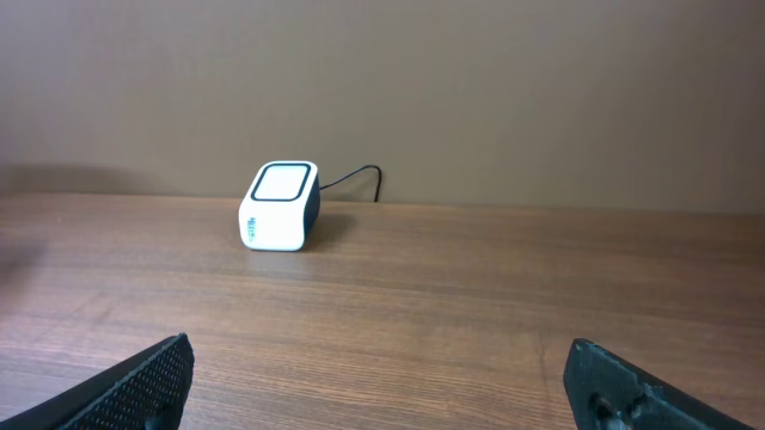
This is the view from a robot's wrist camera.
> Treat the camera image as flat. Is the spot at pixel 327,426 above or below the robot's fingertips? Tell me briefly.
The spot at pixel 327,426 appears below the robot's fingertips in the camera image.
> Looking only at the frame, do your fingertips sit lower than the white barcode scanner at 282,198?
Yes.
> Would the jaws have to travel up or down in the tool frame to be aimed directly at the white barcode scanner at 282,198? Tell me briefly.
It's down in the gripper's frame.
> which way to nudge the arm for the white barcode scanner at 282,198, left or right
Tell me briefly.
My answer: left.
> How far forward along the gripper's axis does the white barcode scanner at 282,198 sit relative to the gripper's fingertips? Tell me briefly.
Roughly 398 millimetres.
